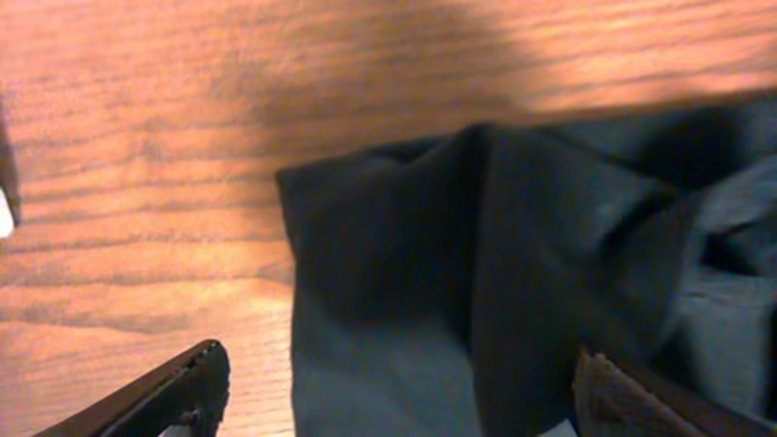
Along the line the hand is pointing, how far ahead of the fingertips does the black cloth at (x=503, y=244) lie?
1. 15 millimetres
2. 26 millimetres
2.
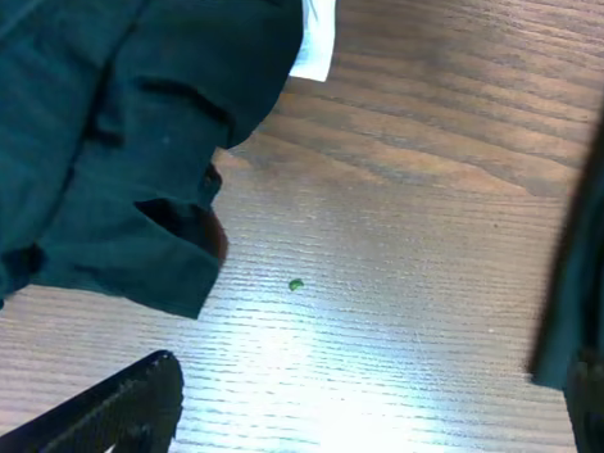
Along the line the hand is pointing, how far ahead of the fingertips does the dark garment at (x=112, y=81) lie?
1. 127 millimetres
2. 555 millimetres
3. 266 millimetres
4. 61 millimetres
1.
